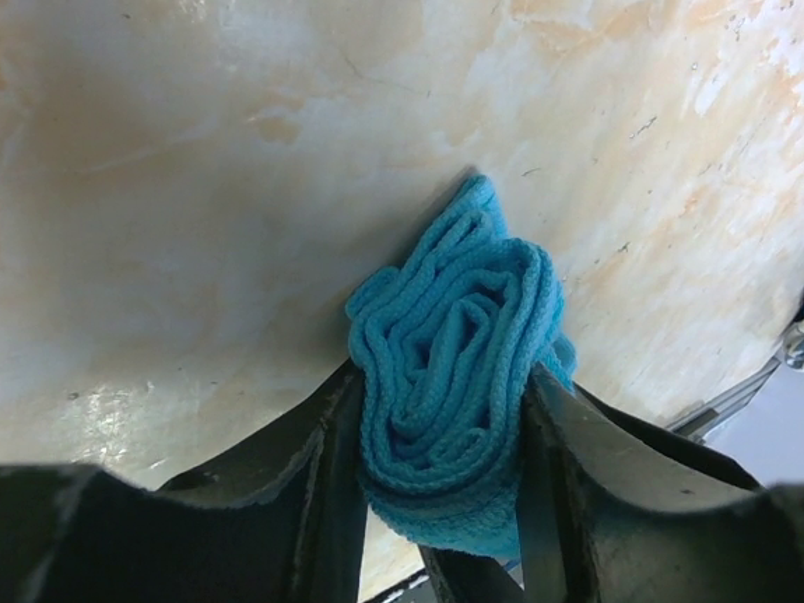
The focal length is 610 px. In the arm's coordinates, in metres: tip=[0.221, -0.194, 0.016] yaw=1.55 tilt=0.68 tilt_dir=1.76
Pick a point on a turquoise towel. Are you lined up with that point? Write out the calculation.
Turquoise towel: at (453, 356)
Where the gripper would land if it went straight down: (409, 334)
Error right in the image ≈ -0.004 m
Error up in the image ≈ 0.017 m, after correcting for the viewing angle (in raw pixels, the point is below the landing spot)
Image right, in the arm's axes = (cos(yaw), sin(yaw)) = (cos(1.55), sin(1.55)) = (0.021, 1.000)
Image up, in the arm's axes = (-sin(yaw), cos(yaw)) = (-1.000, 0.021)
Move = error right × image right + error up × image up = -0.004 × (0.021, 1.000) + 0.017 × (-1.000, 0.021) = (-0.017, -0.004) m
Target = tip + move = (0.221, -0.194) + (-0.017, -0.004) = (0.204, -0.198) m
Length of the move = √((-0.017)² + (-0.004)²) = 0.017 m
Lined up (within 0.02 m)? 0.017 < 0.02, so yes
